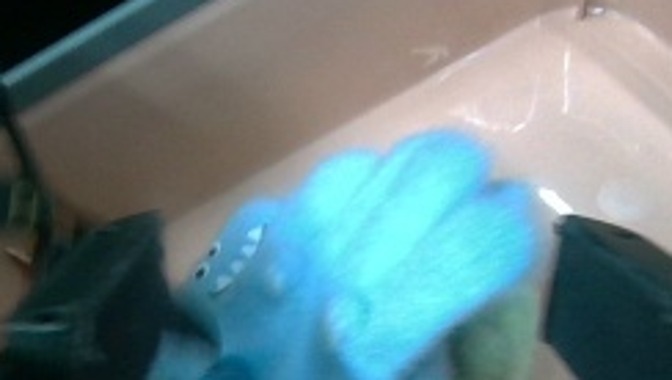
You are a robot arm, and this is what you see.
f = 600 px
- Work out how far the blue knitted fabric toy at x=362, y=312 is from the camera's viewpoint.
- 11.3cm.
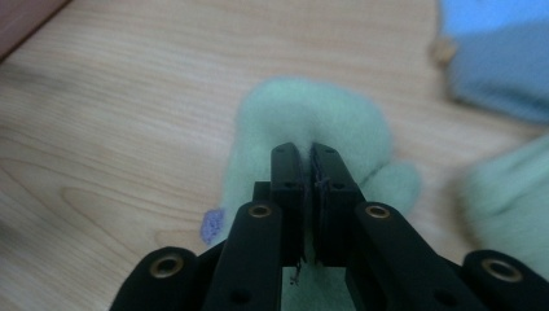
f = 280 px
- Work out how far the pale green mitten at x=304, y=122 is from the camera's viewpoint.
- 9.8cm.
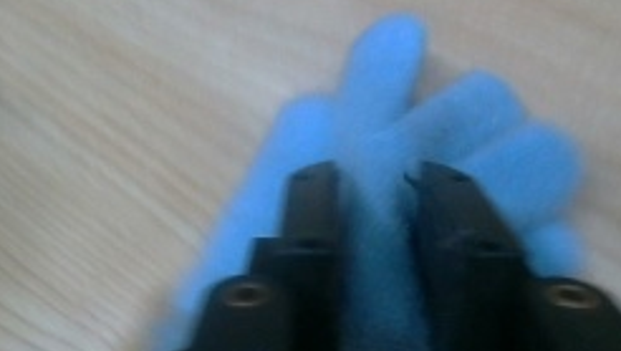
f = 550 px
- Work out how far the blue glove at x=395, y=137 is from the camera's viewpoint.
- 10.7cm.
